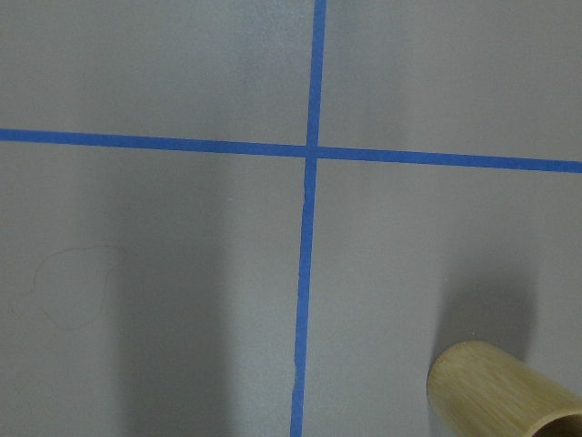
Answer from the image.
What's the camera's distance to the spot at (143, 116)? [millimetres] Depth: 353 millimetres.
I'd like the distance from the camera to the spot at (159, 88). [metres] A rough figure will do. The depth is 0.35 metres.
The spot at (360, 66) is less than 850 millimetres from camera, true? Yes
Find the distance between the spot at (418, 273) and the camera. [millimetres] The depth is 360 millimetres.
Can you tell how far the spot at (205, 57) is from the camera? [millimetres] The spot at (205, 57) sits about 353 millimetres away.
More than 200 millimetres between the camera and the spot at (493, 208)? Yes
